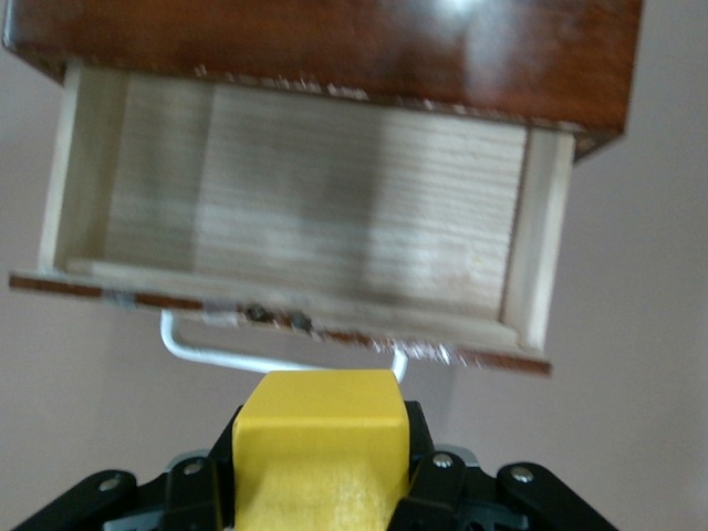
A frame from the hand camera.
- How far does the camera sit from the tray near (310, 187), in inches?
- ~12.2 inches.
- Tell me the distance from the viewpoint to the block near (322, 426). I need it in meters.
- ~0.122 meters.
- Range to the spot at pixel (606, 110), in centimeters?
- ~22.4 centimeters.
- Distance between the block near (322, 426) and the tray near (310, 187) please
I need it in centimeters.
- ~21.6 centimeters.
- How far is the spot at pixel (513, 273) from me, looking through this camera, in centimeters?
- ~30.0 centimeters.
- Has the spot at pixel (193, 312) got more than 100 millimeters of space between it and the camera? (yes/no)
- Yes.
